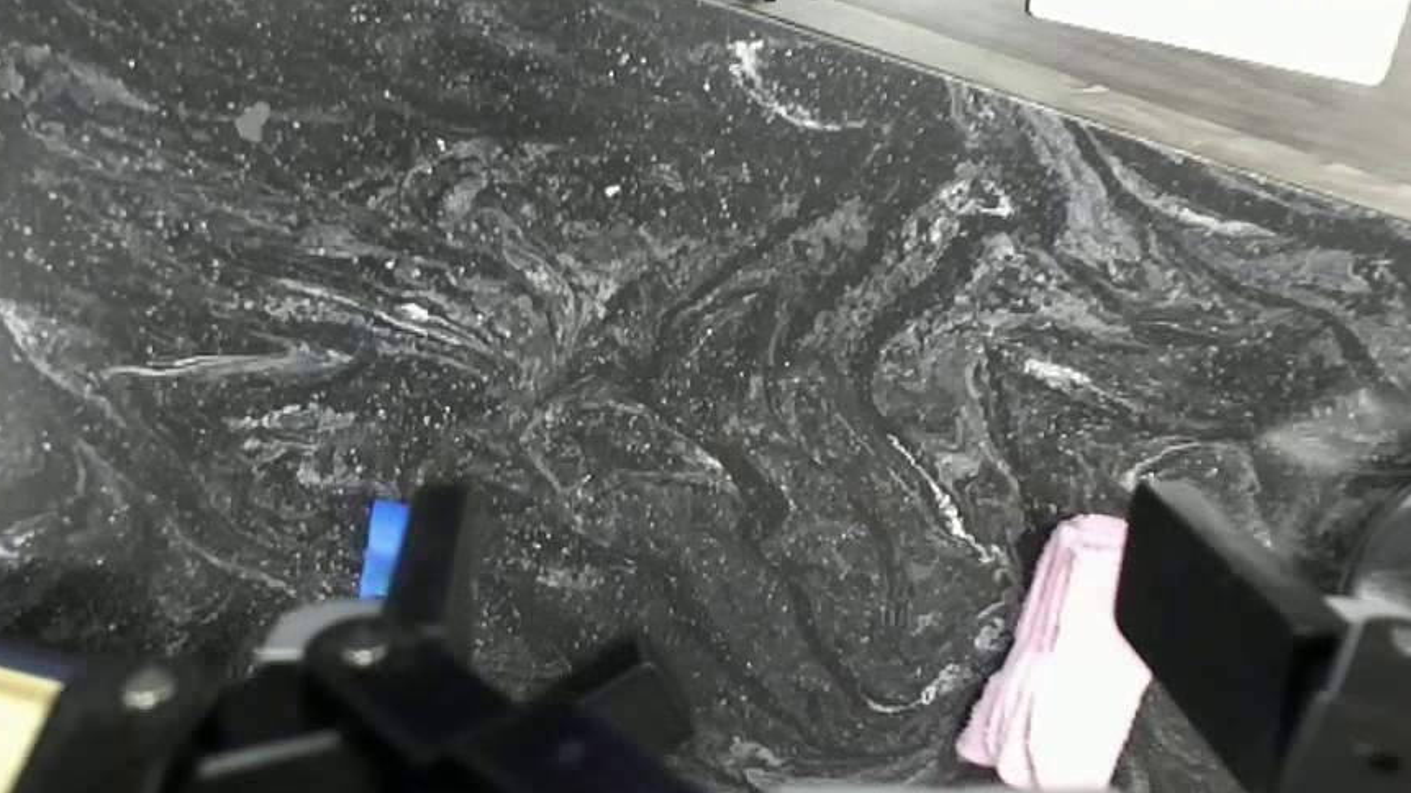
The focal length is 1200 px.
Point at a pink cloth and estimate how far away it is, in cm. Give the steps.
Position in the image: (1051, 723)
Edge pixels: (1017, 630), (1144, 687)
Size in the image = √((1144 - 1017)² + (687 - 630)²) = 139 px
Real size ≈ 6.8 cm
Depth = focal length · real size / size in the image = 1200 · 6.8 / 139 = 58.7 cm
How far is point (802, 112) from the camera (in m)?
0.523
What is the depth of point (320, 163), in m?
0.502
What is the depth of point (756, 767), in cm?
61.2
